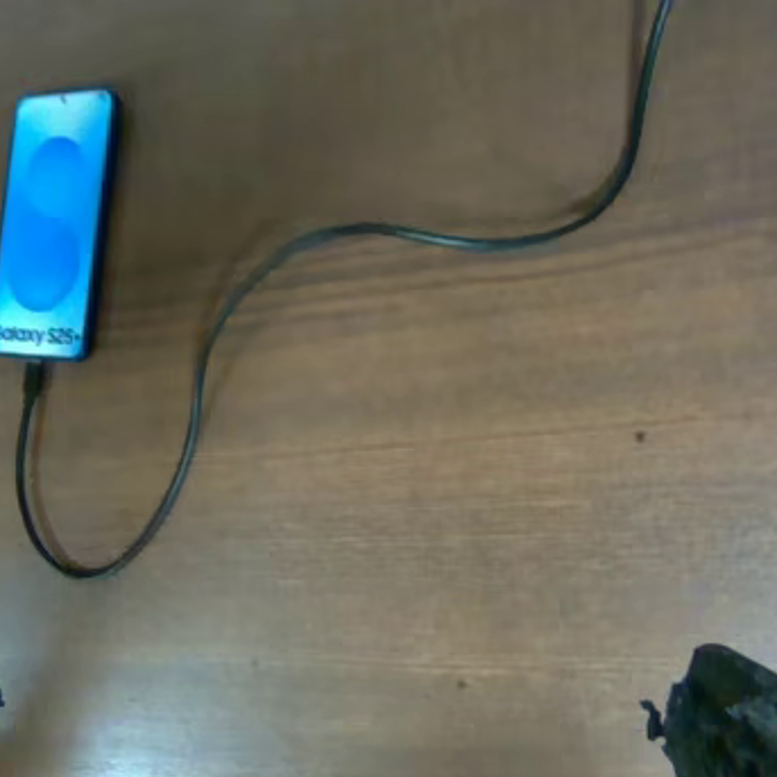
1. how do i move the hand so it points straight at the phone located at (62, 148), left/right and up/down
Left: 6.4 inches, up: 1.2 inches.
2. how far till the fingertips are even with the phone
Roughly 15.0 inches.
